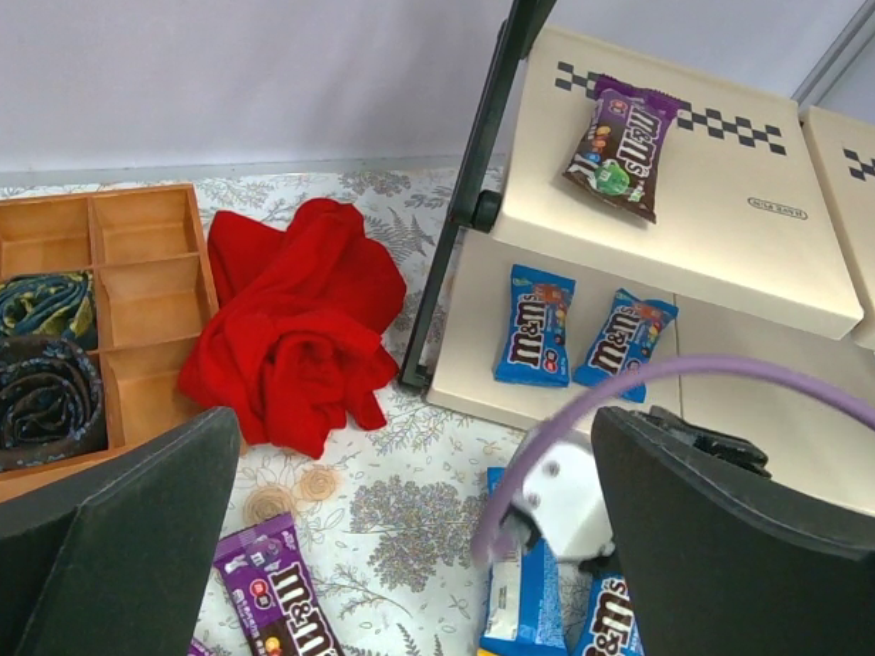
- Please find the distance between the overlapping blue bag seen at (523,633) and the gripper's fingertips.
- Distance is 35.0 cm.
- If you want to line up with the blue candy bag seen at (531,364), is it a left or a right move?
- Right, as far as I can tell.
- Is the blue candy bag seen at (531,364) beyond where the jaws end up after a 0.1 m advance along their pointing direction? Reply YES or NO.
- YES
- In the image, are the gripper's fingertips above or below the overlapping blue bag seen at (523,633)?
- In the image, the gripper's fingertips are above the overlapping blue bag seen at (523,633).
